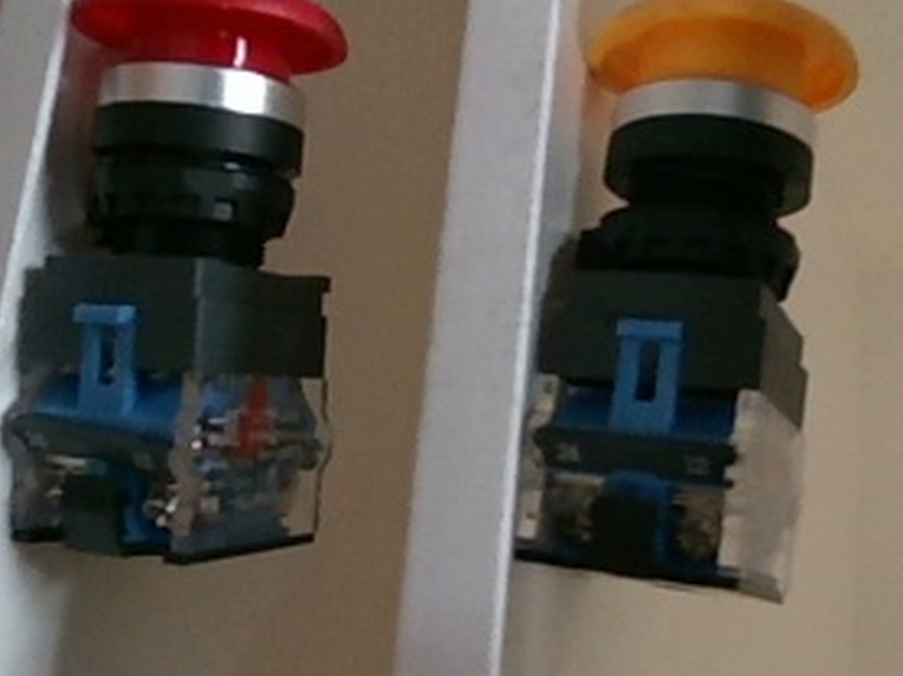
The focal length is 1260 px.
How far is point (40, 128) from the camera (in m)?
0.17
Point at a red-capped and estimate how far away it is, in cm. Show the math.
Location: (147, 14)
Edges: (73, 4), (343, 38)
Size in the image = sqrt((343 - 73)^2 + (38 - 4)^2) = 272 px
True size ≈ 3.6 cm
Distance from the camera = focal length * true size / size in the image = 1260 * 3.6 / 272 = 16.7 cm
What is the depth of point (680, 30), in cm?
16.7
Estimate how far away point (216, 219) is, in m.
0.17
